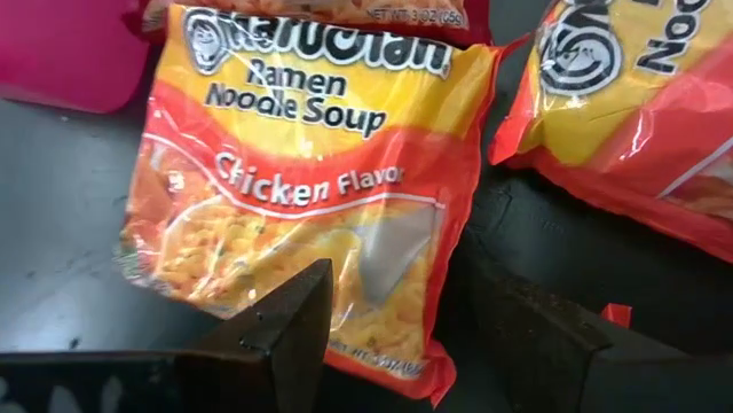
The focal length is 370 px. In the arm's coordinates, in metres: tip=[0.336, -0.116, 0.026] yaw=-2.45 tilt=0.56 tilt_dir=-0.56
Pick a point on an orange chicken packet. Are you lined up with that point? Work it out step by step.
Orange chicken packet: at (304, 195)
Spot straight below the gripper: (405, 274)
Error right in the picture ≈ -0.031 m
Error up in the picture ≈ 0.025 m
Picture right, in the arm's axes = (cos(yaw), sin(yaw)) = (cos(-2.45), sin(-2.45)) = (-0.770, -0.638)
Picture up, in the arm's axes = (-sin(yaw), cos(yaw)) = (0.638, -0.770)
Move = error right × picture right + error up × picture up = -0.031 × (-0.770, -0.638) + 0.025 × (0.638, -0.770) = (0.040, 0.001) m
Goal = tip + move = (0.336, -0.116) + (0.040, 0.001) = (0.376, -0.115) m
Distance to move = √(0.040² + 0.001²) = 0.040 m
Lined up (within 0.02 m)? 0.040 ≥ 0.02, so no
